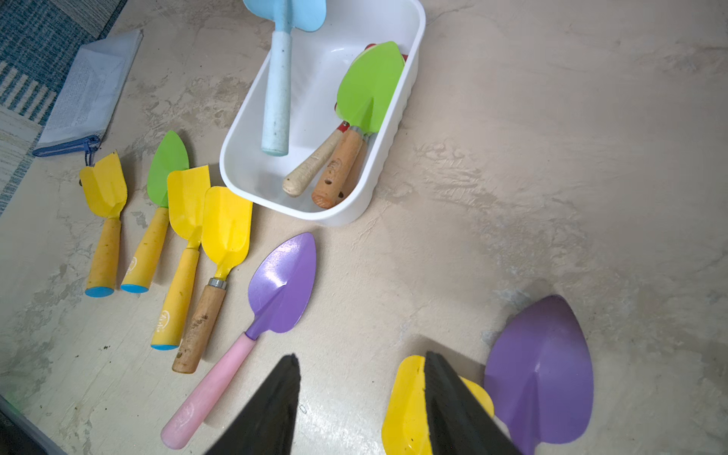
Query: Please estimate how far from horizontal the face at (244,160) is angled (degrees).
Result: 66
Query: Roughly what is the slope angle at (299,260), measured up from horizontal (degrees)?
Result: 16
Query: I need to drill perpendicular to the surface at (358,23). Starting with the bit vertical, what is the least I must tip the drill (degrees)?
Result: 86
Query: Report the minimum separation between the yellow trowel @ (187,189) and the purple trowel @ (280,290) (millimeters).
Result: 45
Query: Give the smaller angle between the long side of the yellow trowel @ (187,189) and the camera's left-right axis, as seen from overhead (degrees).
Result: 86
